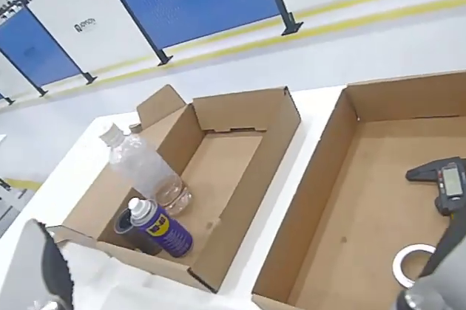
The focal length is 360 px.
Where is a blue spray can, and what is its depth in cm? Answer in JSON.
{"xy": [147, 215], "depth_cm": 47.0}
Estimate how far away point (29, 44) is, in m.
4.35
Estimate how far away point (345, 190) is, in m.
0.46
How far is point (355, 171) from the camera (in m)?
0.47
